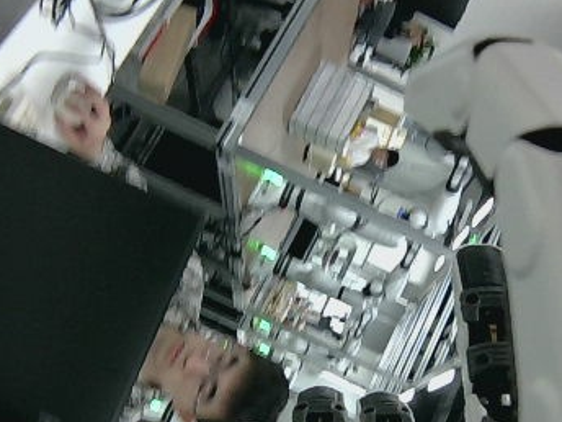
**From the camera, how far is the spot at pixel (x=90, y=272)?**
71.0 cm.

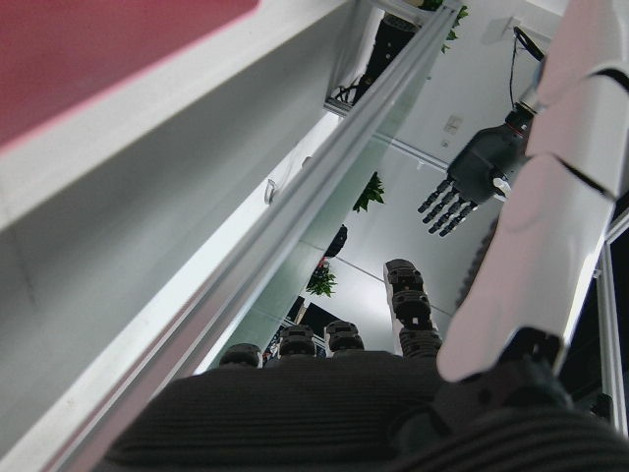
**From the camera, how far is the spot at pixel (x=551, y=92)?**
9.2 cm.

